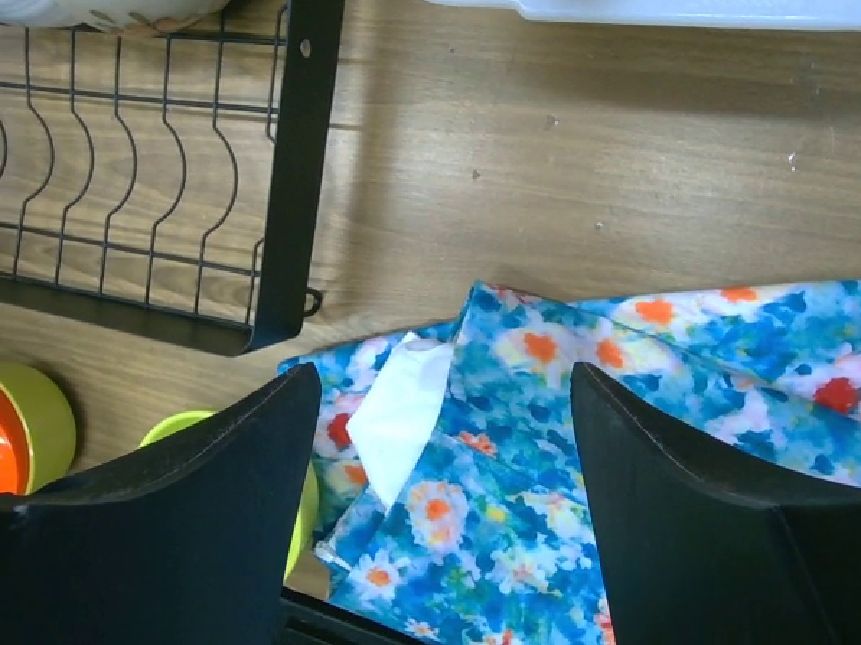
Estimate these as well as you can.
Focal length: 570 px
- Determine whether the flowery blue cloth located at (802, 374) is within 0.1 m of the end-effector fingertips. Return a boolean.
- false
